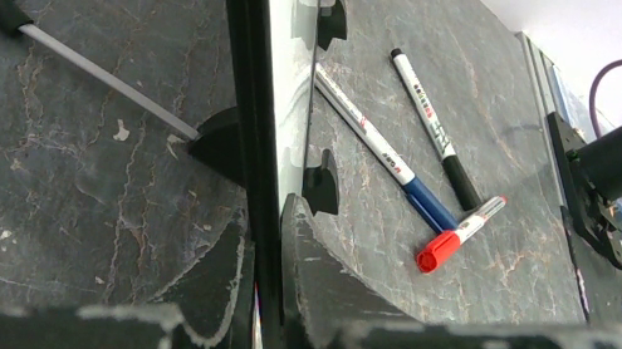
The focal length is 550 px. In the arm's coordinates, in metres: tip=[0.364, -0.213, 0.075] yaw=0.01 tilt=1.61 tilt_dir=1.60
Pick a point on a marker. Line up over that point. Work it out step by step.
Marker: at (466, 193)
Spot straight below the gripper: (160, 301)
Gap right in the picture ≈ 0.215 m
Gap up in the picture ≈ 0.139 m
Picture right, in the arm's axes = (cos(yaw), sin(yaw)) = (cos(0.01), sin(0.01)) = (1.000, 0.010)
Picture up, in the arm's axes = (-sin(yaw), cos(yaw)) = (-0.010, 1.000)
Move = gap right × picture right + gap up × picture up = 0.215 × (1.000, 0.010) + 0.139 × (-0.010, 1.000) = (0.214, 0.141) m
Target = tip + move = (0.364, -0.213) + (0.214, 0.141) = (0.578, -0.072) m
Distance to move = √(0.214² + 0.141²) = 0.256 m
Lined up before moving (within 0.02 m)? 0.256 ≥ 0.02, so no
